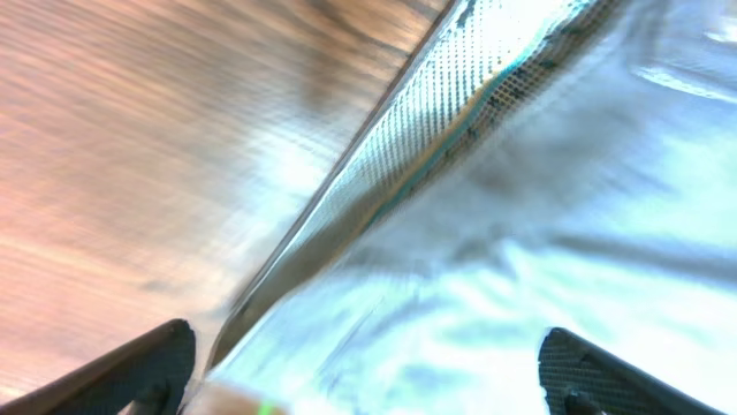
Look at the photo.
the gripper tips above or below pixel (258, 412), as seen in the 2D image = above
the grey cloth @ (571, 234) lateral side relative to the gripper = right
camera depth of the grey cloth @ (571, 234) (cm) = 13.0
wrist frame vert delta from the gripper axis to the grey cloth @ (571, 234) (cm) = up 0.7
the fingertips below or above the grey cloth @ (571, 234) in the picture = below
